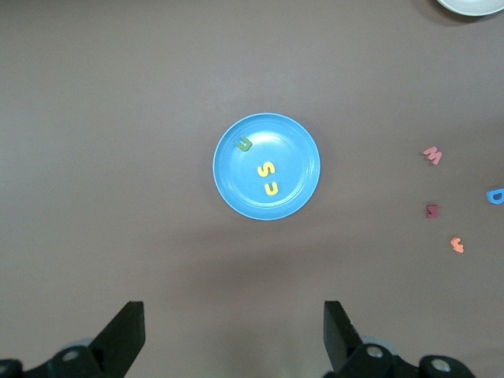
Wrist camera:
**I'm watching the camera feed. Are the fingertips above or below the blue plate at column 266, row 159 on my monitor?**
Below.

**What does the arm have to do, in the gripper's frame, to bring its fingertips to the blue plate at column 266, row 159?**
3.2 cm right; 8.8 cm up; 42.2 cm forward.

